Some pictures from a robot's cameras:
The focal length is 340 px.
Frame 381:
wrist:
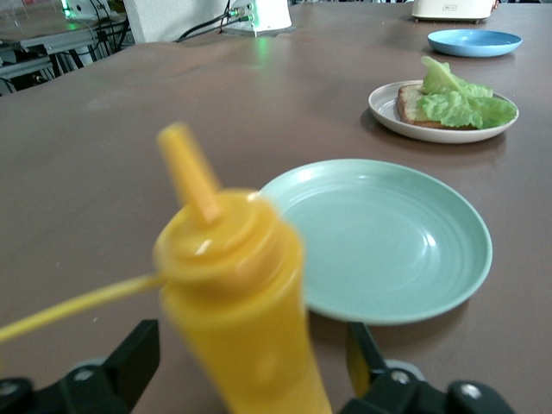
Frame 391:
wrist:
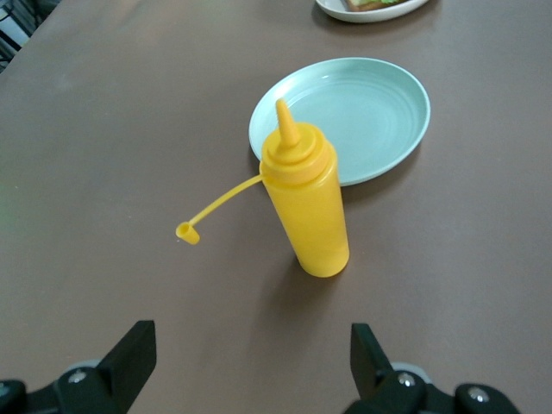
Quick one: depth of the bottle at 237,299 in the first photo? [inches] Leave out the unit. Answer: 3.8
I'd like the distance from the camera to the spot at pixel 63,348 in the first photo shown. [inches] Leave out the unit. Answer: 9.0
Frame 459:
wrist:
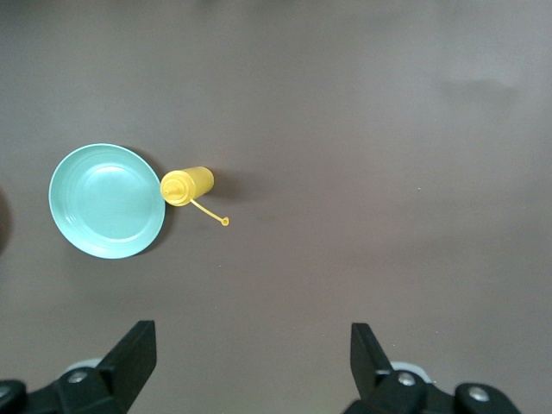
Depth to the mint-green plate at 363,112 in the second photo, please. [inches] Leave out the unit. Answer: 15.3
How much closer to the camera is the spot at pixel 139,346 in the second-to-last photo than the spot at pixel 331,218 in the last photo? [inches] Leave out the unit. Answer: 18.1
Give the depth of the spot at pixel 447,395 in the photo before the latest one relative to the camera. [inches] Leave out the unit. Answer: 4.1
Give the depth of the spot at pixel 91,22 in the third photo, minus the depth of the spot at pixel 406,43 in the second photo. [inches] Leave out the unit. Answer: 3.4
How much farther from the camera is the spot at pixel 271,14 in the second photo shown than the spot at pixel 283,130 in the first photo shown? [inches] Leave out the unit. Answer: 3.7
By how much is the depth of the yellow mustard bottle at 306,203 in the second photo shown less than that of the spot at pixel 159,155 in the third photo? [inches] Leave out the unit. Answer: 14.7
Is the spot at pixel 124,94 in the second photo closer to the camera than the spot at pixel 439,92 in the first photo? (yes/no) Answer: No.
